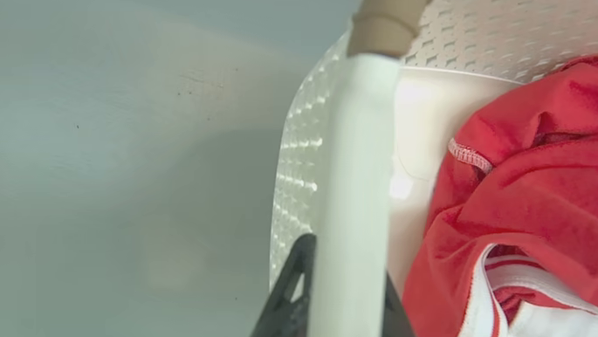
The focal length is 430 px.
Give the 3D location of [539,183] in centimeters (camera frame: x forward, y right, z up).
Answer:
(19.1, 11.2, -0.7)

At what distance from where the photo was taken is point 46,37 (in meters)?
0.38

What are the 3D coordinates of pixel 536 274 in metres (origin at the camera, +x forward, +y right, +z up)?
(0.177, 0.105, -0.046)

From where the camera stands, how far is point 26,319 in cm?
36.6

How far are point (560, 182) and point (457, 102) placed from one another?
2.63 inches

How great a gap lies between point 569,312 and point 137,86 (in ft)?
1.21

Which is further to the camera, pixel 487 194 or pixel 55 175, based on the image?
pixel 55 175

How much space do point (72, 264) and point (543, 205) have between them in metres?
0.37

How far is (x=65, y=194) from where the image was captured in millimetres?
381

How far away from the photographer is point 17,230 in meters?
0.37

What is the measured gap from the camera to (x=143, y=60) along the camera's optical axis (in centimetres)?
39.6

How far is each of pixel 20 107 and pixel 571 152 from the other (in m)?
0.40

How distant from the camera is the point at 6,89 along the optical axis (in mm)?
368

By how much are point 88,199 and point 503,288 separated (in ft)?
1.14

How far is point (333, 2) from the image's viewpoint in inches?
16.75

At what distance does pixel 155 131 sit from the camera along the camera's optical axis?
400 millimetres

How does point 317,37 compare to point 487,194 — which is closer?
point 487,194

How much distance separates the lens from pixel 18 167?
36.9 cm

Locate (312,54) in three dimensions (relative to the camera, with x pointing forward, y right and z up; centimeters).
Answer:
(42.7, 1.4, 10.7)

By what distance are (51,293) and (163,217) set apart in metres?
0.12
